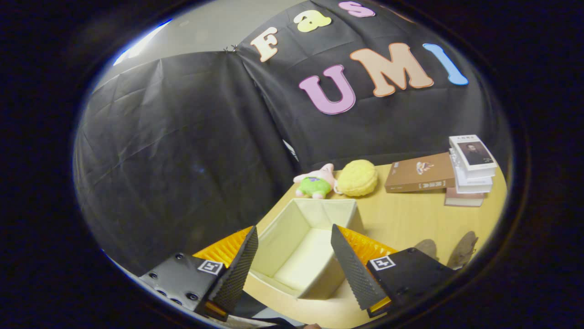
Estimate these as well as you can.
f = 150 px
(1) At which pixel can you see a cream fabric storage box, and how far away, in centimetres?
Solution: x=305, y=246, 40 cm
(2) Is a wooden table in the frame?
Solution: Yes
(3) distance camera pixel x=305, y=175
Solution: Around 69 cm
